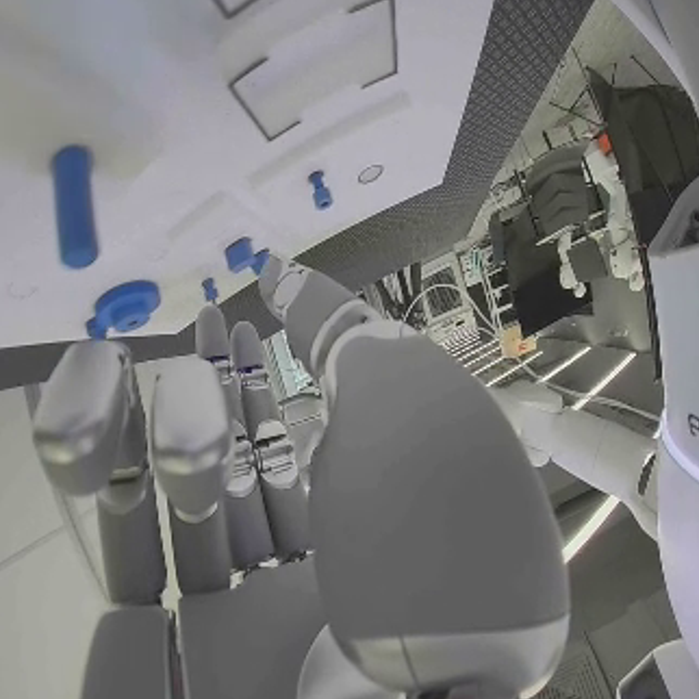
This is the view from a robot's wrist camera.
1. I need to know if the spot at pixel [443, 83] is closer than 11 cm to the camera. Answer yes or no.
No
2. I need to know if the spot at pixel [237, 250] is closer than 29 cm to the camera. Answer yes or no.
Yes
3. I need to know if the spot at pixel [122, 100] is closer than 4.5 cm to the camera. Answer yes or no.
No
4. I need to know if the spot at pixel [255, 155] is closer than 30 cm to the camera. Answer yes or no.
Yes
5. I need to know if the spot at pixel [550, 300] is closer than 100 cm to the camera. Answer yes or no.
No
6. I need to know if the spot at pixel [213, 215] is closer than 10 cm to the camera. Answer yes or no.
No
